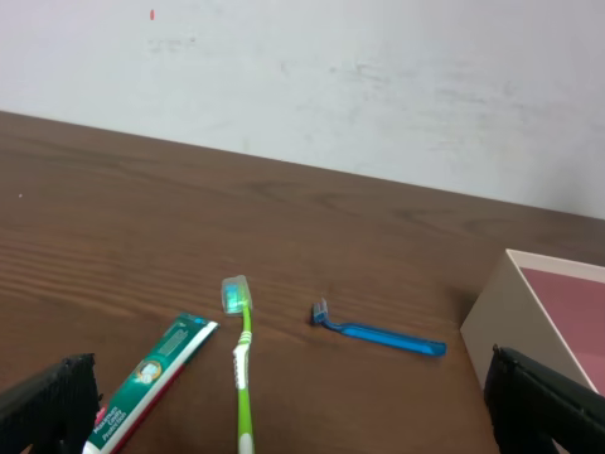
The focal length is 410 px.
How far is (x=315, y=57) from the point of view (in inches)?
21.17

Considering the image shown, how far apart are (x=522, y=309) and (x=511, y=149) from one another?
15.37 inches

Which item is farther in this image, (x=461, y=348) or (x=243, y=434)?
(x=461, y=348)

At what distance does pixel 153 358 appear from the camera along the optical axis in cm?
26.2

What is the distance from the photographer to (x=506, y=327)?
0.994ft

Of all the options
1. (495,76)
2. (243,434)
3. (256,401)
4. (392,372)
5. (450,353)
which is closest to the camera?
(243,434)

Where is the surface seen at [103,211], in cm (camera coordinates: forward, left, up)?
(41.7, 20.8, 1.6)

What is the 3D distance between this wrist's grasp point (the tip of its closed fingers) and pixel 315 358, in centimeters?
22.8

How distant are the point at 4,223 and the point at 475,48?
573 millimetres

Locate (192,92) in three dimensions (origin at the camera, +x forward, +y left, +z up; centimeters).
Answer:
(56.1, 15.4, 18.6)

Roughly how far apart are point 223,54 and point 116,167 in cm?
20.2

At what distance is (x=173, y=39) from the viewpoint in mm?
525

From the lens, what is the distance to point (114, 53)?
21.00 inches

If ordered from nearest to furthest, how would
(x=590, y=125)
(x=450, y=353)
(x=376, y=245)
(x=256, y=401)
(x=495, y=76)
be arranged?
1. (x=256, y=401)
2. (x=450, y=353)
3. (x=376, y=245)
4. (x=495, y=76)
5. (x=590, y=125)

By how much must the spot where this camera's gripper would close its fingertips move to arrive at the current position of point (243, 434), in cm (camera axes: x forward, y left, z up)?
(14.6, 3.0, -9.0)

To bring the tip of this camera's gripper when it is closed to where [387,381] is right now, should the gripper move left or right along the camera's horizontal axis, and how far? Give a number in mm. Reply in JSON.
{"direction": "right", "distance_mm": 68}

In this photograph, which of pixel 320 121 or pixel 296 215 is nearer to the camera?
pixel 296 215

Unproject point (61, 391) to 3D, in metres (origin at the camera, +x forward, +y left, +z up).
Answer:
(0.082, 0.050, -0.034)

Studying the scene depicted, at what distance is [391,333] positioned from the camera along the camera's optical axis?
0.340m

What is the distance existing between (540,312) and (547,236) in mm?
364

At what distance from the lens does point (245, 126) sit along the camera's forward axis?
58.7 centimetres

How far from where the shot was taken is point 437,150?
0.607 m

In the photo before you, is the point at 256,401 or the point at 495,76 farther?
the point at 495,76

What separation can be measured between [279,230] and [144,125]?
0.941ft

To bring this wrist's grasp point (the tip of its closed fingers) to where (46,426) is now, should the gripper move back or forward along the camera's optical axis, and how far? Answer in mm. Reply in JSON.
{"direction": "back", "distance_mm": 17}

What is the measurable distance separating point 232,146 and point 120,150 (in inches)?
6.14

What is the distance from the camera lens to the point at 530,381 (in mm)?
78
